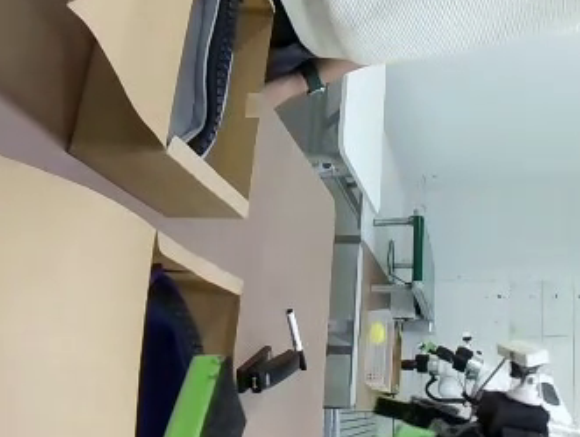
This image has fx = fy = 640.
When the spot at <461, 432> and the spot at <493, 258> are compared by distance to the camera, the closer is the spot at <461, 432>.
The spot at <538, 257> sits four hundred ten centimetres from the camera.
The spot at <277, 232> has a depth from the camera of ninety-five centimetres.
